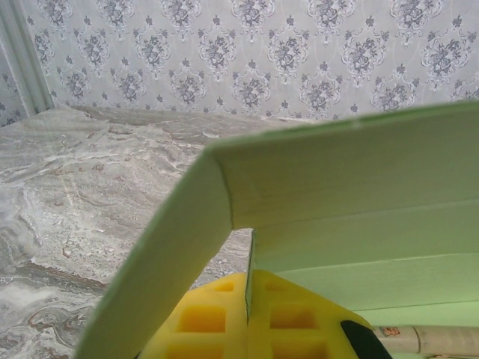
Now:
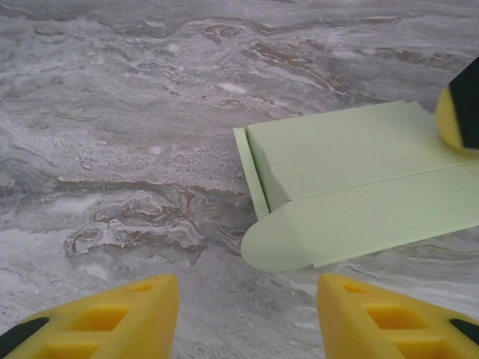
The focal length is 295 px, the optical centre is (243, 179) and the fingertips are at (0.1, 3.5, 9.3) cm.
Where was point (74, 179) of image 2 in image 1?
[44, 264]
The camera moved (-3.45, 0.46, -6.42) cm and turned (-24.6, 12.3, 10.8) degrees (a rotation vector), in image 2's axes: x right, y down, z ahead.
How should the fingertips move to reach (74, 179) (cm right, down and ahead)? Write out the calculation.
In image 1: (44, 264)
Lens distortion: small
Corrected for the turn = (44, 264) rotated by (24.6, -12.3, -10.8) degrees = (-37, 185)
Shift in x = -37 - 74 = -111 px
Pixels from centre = -37 - 243 = -280 px
Depth = (focal length × move right - pixels from centre × move ahead) / shift = (295 × (-3.45) - (-280) × (-6.42)) / (-111) = (-1017.75 - 1797.6) / (-111) = -2815.35 / (-111) = 25.4 cm
Right of the camera = (x - centre x) × depth / focal length = (74 - 243) × 25.4 / 295 = -14.6 cm
Down from the camera = (y - centre y) × depth / focal length = (179 - 179) × 25.4 / 295 = 0.0 cm
Offset = (right, down, depth) - fingertips = (-14.6, 0.0, 25.4) - (0.1, 3.5, 9.3) = (-14.7, -3.5, 16.1) cm
Between the fingers? no
